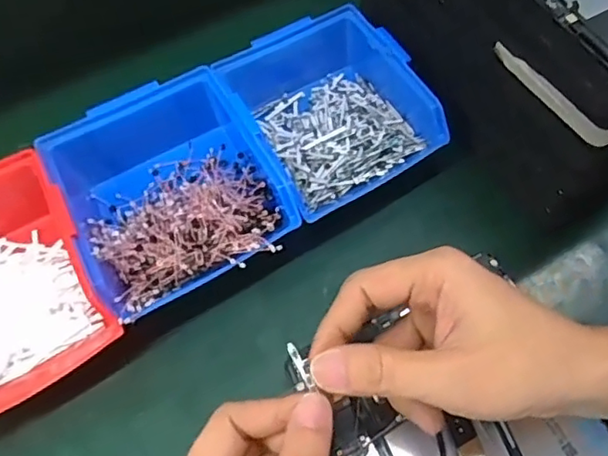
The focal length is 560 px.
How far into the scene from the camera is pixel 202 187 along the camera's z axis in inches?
16.58

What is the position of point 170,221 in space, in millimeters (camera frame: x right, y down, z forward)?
(-84, -7, 392)

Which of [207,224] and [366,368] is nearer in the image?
[366,368]

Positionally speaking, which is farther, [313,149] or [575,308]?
[313,149]

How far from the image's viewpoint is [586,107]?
27.5cm

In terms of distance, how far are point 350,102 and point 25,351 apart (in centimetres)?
27.3

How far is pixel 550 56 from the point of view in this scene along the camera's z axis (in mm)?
281

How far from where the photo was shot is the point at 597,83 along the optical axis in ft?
0.84

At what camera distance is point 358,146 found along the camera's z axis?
0.41 meters

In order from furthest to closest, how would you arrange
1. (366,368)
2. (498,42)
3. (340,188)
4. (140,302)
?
(340,188) > (140,302) > (498,42) > (366,368)

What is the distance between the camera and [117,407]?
0.39 meters

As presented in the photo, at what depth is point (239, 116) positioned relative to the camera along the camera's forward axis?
383mm

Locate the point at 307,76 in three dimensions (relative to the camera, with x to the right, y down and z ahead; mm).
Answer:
(4, -127, 466)

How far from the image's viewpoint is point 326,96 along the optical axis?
456mm

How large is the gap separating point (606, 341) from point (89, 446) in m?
0.30

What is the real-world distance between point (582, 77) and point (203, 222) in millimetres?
252

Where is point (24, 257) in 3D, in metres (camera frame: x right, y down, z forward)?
(-0.181, 0.016, 0.417)

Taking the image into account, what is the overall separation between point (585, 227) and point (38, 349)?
0.37 meters

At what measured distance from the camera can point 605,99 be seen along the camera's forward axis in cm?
26.0

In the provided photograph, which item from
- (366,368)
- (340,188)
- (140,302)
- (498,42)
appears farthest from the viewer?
(340,188)

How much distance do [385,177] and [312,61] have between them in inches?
4.76

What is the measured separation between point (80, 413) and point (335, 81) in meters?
0.29

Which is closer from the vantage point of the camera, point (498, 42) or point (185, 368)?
point (498, 42)
